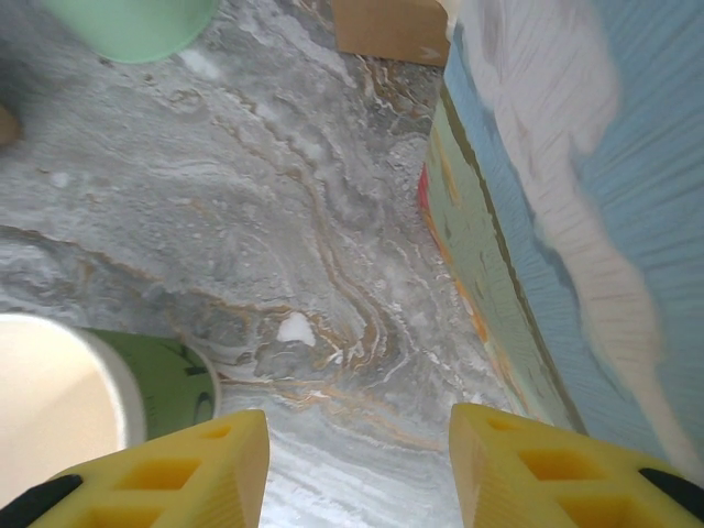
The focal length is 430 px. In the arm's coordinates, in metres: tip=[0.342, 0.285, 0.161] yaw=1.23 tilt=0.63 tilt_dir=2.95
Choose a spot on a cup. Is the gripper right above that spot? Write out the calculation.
Cup: pixel (89, 371)
Going straight down, the gripper lands at: (386, 376)
Error right in the image: about -0.092 m
Error up in the image: about 0.011 m
Image right, in the arm's axes = (cos(yaw), sin(yaw)) = (cos(1.23), sin(1.23)) = (0.334, 0.942)
Image up, in the arm's axes = (-sin(yaw), cos(yaw)) = (-0.942, 0.334)
Move = error right * image right + error up * image up = -0.092 * (0.334, 0.942) + 0.011 * (-0.942, 0.334) = (-0.041, -0.083) m
Goal = tip + move = (0.342, 0.285) + (-0.041, -0.083) = (0.301, 0.202) m
Distance to move = sqrt((-0.041)^2 + (-0.083)^2) = 0.093 m
Lined up (within 0.02 m)? 0.093 >= 0.02, so no
